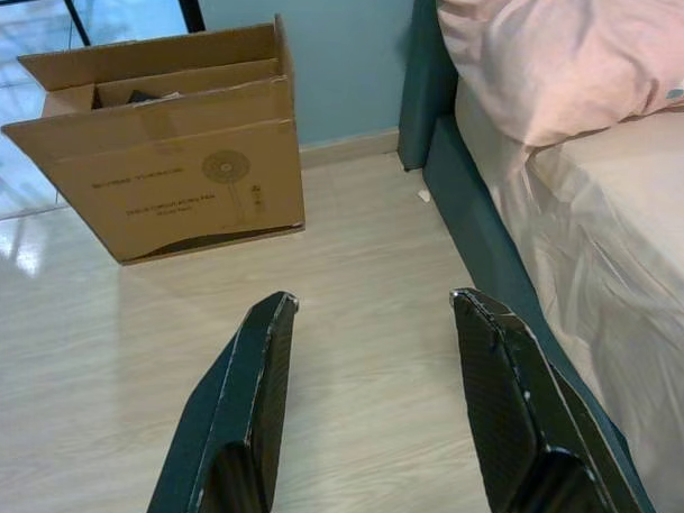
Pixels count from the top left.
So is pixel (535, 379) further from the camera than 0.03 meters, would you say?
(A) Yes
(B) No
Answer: A
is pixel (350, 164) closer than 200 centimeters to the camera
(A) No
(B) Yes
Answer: B
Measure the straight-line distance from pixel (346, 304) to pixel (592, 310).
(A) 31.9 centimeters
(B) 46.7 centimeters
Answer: B
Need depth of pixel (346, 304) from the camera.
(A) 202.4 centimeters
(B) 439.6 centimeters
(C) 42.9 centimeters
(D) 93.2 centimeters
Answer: D
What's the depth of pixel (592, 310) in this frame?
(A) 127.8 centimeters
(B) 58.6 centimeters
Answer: B
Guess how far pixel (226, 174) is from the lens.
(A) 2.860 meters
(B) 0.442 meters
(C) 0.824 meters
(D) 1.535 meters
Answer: C
